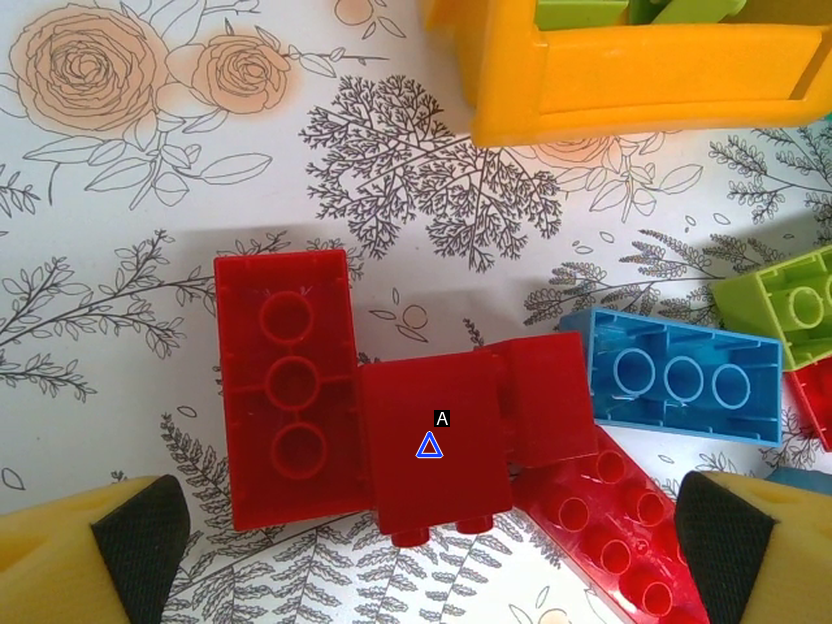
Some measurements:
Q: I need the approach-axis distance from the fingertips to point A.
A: About 22 millimetres
